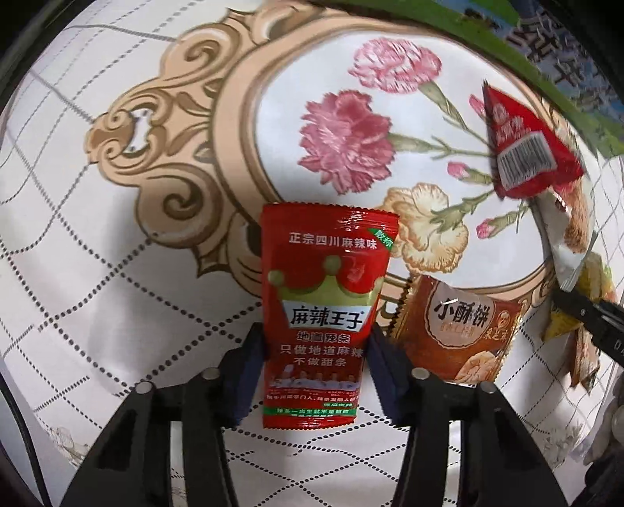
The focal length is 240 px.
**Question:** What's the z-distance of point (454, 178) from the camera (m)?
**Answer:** 0.109m

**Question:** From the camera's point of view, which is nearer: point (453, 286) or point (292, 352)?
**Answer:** point (292, 352)

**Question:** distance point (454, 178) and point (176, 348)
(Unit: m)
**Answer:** 0.184m

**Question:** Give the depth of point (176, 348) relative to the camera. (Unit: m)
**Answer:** 0.117m

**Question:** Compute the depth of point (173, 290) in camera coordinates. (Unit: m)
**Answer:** 0.114m

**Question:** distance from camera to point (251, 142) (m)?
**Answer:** 0.100m

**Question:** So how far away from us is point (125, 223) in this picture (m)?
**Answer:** 0.101m

